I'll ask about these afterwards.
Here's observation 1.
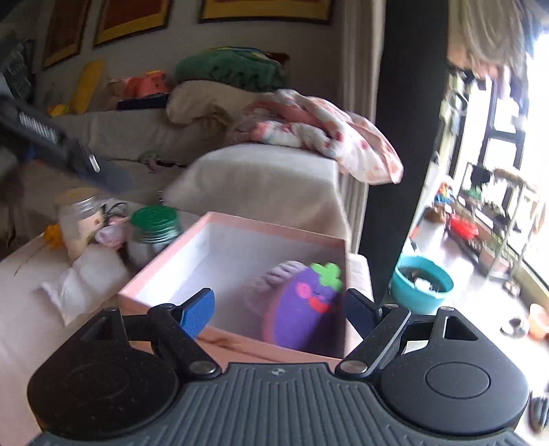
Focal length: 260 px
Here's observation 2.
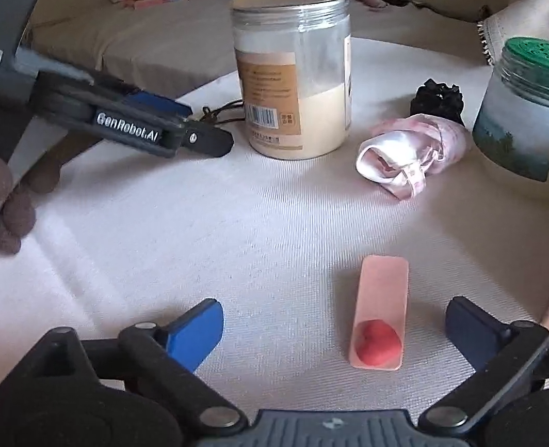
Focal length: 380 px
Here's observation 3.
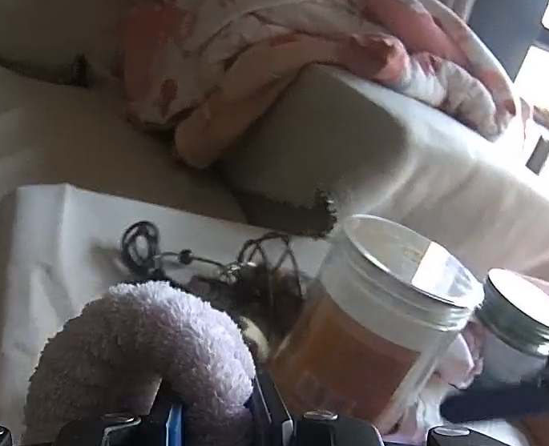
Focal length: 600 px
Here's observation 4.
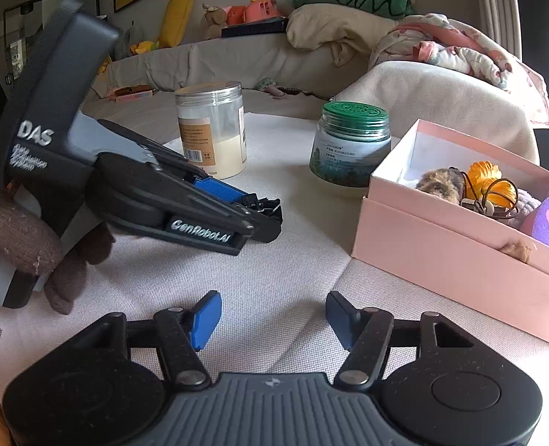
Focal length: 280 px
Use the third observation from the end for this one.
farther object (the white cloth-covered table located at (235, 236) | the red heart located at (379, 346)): the white cloth-covered table
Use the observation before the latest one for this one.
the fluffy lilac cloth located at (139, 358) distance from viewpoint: 11.7 cm
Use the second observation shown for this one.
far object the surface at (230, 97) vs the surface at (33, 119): the surface at (230, 97)
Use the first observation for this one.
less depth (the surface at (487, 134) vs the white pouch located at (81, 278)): the white pouch located at (81, 278)
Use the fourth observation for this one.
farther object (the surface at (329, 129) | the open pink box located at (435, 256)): the surface at (329, 129)
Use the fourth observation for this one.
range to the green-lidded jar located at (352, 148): 23.3 cm
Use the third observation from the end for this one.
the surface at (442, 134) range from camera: 20.0 cm
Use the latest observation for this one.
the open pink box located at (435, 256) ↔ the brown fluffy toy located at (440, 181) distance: 8.9 cm
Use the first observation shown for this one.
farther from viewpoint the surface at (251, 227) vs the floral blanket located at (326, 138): the floral blanket located at (326, 138)
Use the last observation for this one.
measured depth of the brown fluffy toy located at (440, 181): 20.9 cm
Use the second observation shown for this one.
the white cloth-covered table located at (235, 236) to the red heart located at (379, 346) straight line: 9.9 cm
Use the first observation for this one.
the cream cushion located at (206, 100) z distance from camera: 89.8 cm
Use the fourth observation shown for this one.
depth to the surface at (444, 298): 16.3 cm
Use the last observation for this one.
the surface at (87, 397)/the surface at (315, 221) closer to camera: the surface at (87, 397)
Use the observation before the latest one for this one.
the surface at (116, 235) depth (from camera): 38.3 cm
